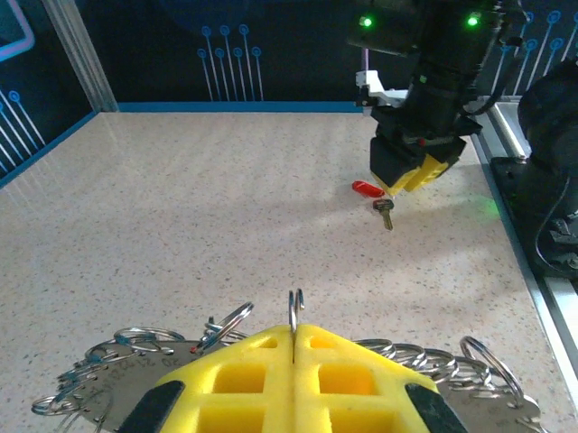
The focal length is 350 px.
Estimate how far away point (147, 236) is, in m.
0.427
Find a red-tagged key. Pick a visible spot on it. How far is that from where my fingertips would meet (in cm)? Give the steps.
Where the fingertips would meet: at (293, 345), depth ≈ 9.3 cm
Red-tagged key: at (359, 187), depth ≈ 45.8 cm
Ahead = object depth - fingertip depth = 45.8 - 9.3 = 36.5 cm
Right of the fingertips ≈ 9.1 cm
Down from the fingertips ≈ -7.2 cm
Total distance = √(ahead² + right² + down²) = √(36.5² + 9.1² + (-7.2)²) = 38.3 cm
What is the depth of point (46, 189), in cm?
52.5
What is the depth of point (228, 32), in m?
0.642
